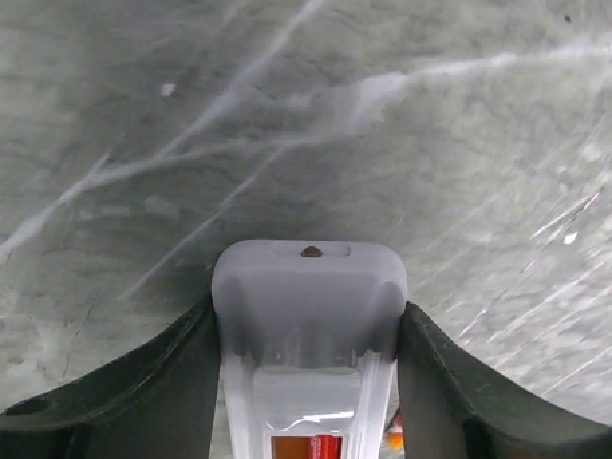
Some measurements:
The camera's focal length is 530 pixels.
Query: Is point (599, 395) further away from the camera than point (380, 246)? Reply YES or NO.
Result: YES.
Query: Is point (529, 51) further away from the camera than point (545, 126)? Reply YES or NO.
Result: NO.
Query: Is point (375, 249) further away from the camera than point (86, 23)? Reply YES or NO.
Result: YES.
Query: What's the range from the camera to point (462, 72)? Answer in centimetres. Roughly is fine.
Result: 13
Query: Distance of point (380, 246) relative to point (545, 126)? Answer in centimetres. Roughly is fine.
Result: 6
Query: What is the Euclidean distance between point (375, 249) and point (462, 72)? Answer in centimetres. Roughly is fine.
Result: 5
